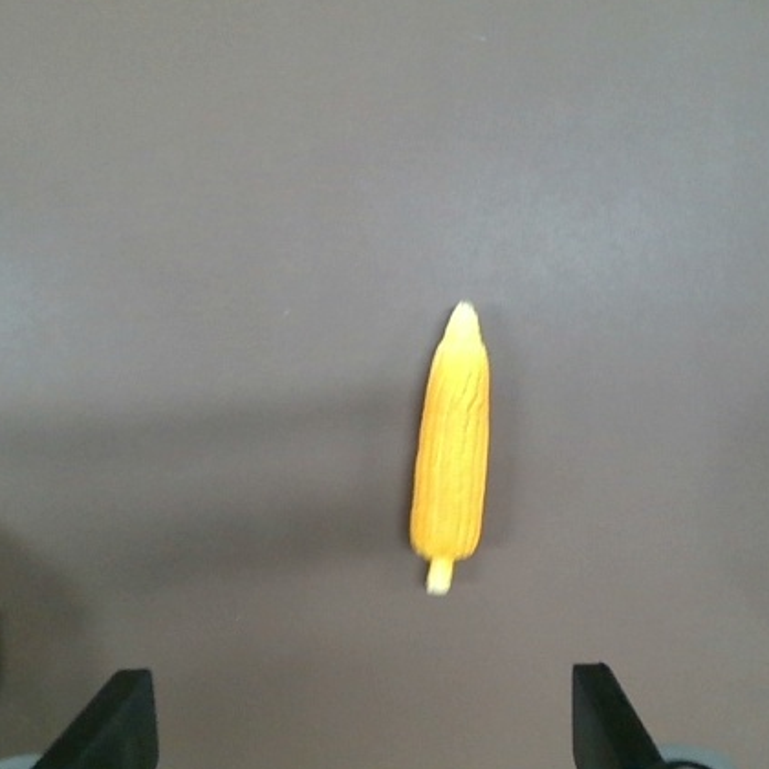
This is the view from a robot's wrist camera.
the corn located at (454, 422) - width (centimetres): 5
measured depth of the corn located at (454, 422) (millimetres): 489
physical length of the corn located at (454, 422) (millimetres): 212
